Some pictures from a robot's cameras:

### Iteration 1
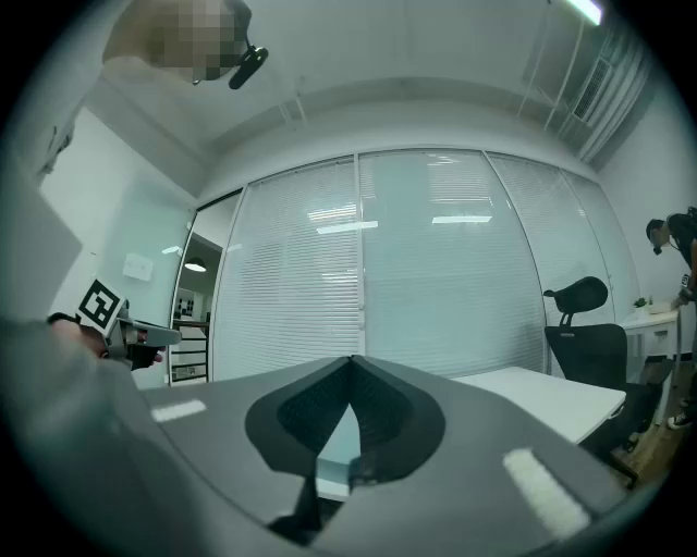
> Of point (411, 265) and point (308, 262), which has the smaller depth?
point (411, 265)
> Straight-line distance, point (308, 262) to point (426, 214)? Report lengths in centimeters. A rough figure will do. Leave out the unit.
77
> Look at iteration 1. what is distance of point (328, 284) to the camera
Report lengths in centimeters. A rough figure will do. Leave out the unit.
91

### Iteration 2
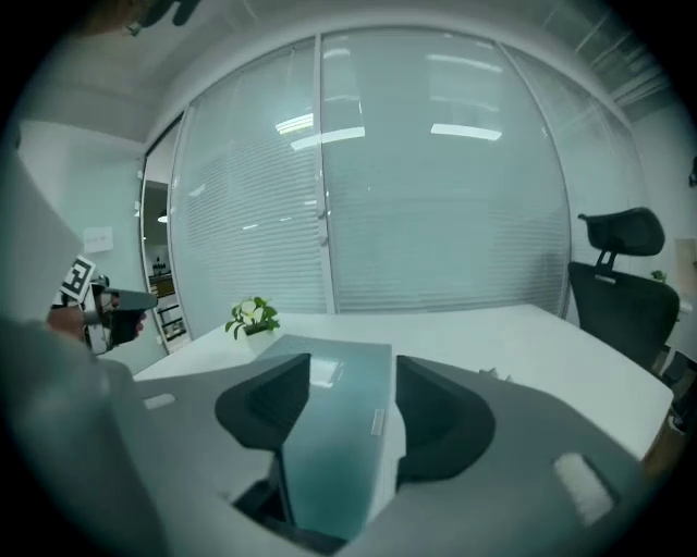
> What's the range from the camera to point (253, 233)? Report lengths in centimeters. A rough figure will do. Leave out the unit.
63
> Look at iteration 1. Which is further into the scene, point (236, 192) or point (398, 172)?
point (236, 192)

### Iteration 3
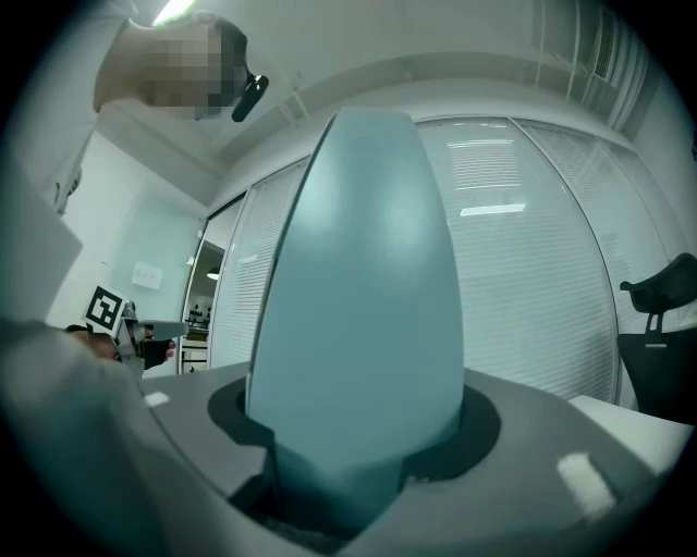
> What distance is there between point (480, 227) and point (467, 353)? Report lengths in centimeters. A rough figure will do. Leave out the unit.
46
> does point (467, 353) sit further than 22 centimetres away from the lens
yep
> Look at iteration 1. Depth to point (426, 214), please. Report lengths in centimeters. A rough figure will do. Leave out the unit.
90
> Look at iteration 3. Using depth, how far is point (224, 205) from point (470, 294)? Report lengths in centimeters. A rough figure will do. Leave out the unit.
216
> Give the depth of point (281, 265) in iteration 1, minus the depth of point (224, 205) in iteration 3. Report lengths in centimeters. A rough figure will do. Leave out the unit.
-42
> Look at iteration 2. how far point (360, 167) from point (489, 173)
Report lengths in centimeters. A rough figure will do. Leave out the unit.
46
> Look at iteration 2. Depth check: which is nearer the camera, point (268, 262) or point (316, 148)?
point (316, 148)
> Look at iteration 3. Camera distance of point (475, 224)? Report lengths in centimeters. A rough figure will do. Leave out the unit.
52
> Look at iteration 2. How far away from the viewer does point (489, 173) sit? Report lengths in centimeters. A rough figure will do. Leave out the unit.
42
